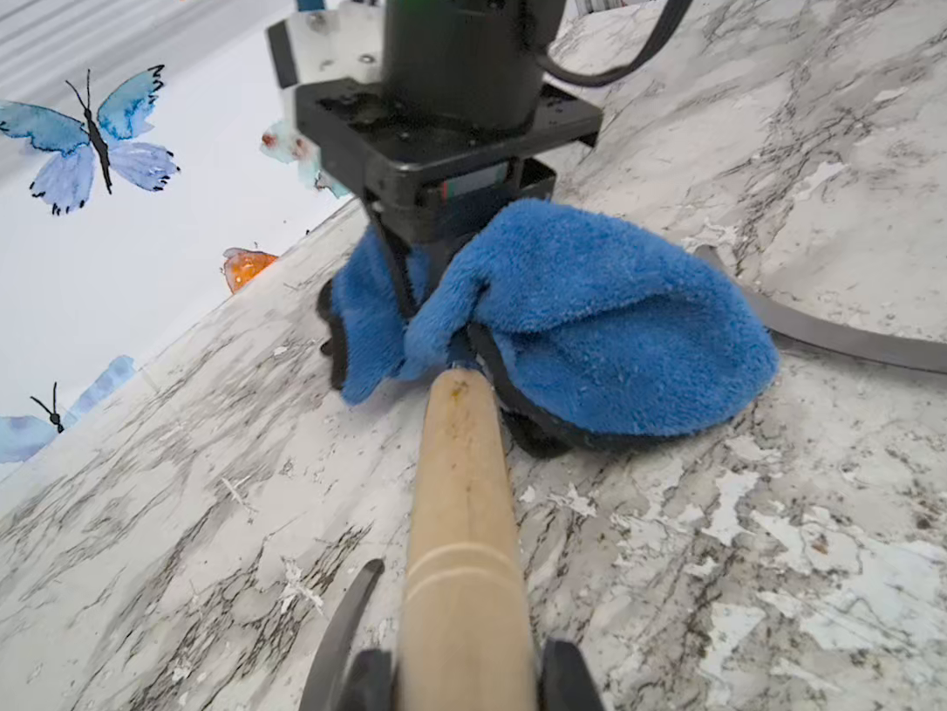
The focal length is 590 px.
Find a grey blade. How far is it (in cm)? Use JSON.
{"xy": [323, 662], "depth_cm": 20.7}
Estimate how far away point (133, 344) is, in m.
0.516
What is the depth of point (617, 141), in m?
0.409
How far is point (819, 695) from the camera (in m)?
0.146
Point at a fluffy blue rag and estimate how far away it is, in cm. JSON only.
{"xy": [620, 335], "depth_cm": 19.6}
